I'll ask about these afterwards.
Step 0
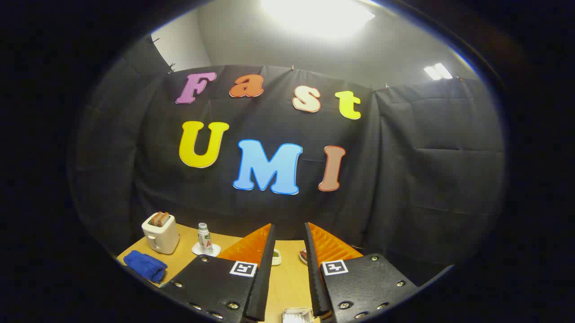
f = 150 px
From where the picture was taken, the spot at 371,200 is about 77.1 centimetres away.
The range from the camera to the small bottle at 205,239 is 48.1 centimetres.
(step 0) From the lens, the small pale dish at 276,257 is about 55.9 centimetres away.
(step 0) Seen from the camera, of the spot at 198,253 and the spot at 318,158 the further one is the spot at 318,158.
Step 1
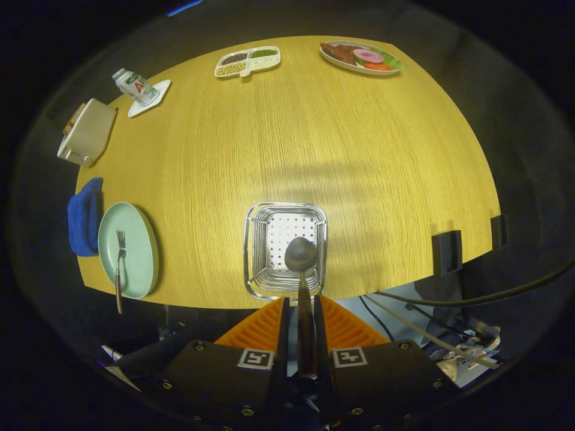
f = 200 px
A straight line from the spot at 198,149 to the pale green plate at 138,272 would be 29.1 centimetres long.
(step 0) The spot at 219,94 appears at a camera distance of 64.2 centimetres.
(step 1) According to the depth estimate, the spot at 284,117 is 30.2 centimetres from the camera.
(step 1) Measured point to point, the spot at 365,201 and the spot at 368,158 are 8.1 centimetres apart.
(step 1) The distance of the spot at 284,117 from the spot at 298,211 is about 19.4 centimetres.
